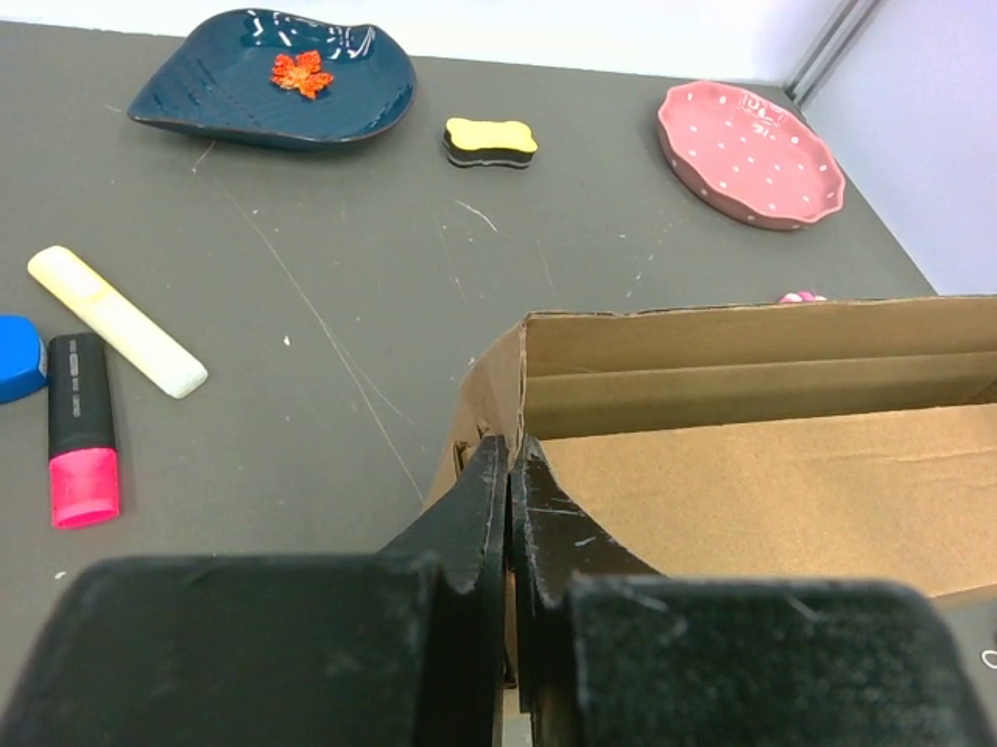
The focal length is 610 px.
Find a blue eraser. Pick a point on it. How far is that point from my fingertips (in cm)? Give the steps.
Where the fingertips would meet: pixel (510, 453), depth ~ 14.9 cm
Blue eraser: pixel (22, 349), depth ~ 30.1 cm
Ahead = object depth - fingertip depth = 30.1 - 14.9 = 15.2 cm
Right of the fingertips ~ -24.3 cm
Down from the fingertips ~ -3.2 cm
Straight-line distance = sqrt(ahead**2 + right**2 + down**2) = sqrt(15.2**2 + (-24.3)**2 + (-3.2)**2) = 28.8 cm
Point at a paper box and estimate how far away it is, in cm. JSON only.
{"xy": [795, 439], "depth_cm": 18.7}
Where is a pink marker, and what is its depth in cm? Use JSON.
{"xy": [81, 419], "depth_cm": 29.5}
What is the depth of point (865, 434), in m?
0.195
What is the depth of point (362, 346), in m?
0.377
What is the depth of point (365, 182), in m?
0.450
